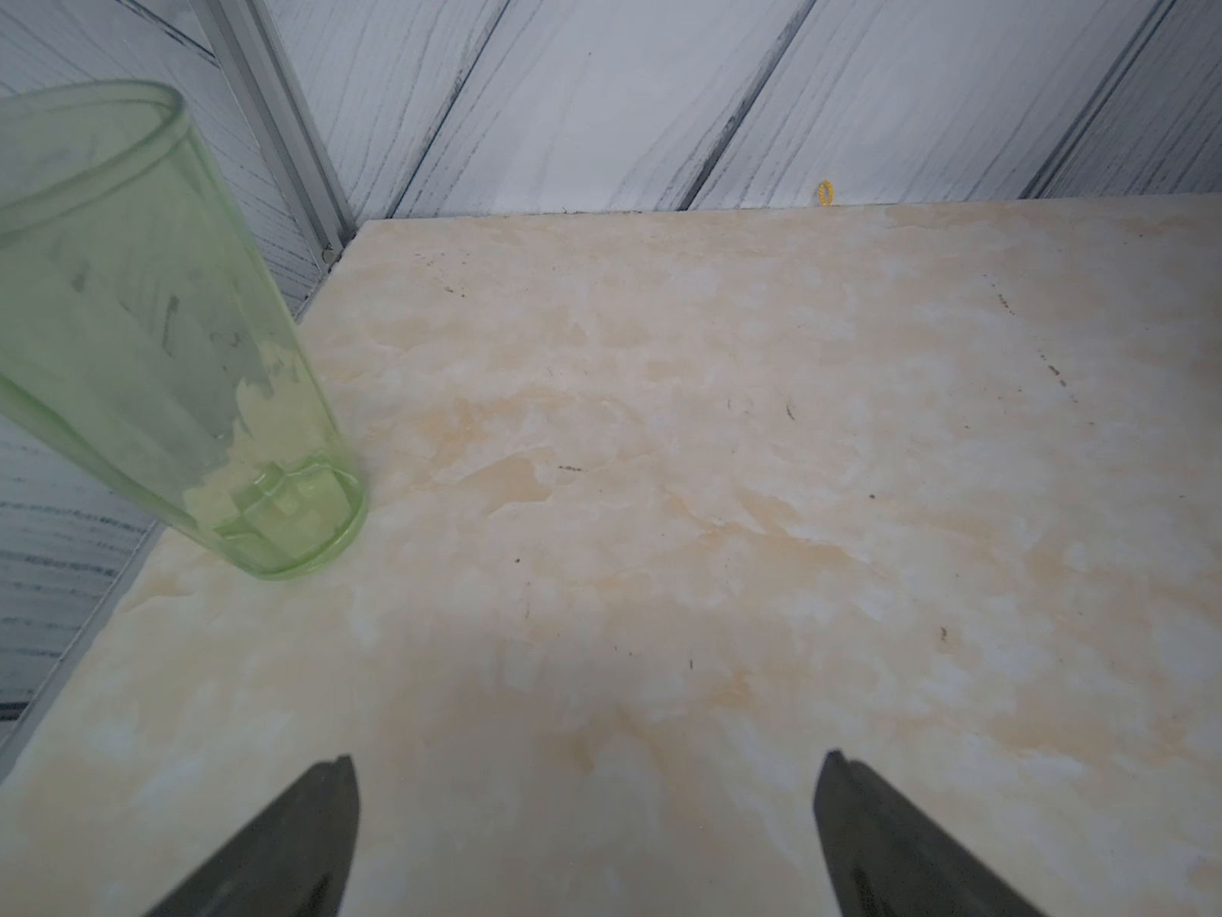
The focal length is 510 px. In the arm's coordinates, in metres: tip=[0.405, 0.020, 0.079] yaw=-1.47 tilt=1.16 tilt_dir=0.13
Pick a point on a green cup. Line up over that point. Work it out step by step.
Green cup: pixel (37, 240)
Where the gripper would land: (587, 832)
Error right in the picture ≈ -0.103 m
Error up in the picture ≈ 0.079 m
Picture right, in the arm's axes = (cos(yaw), sin(yaw)) = (cos(-1.47), sin(-1.47)) = (0.101, -0.995)
Picture up, in the arm's axes = (-sin(yaw), cos(yaw)) = (0.995, 0.101)
Move = error right * picture right + error up * picture up = -0.103 * (0.101, -0.995) + 0.079 * (0.995, 0.101) = (0.068, 0.110) m
Goal = tip + move = (0.405, 0.020) + (0.068, 0.110) = (0.473, 0.130) m
Length of the move = sqrt(0.068^2 + 0.110^2) = 0.129 m
Lined up before moving (within 0.02 m)? 0.129 >= 0.02, so no
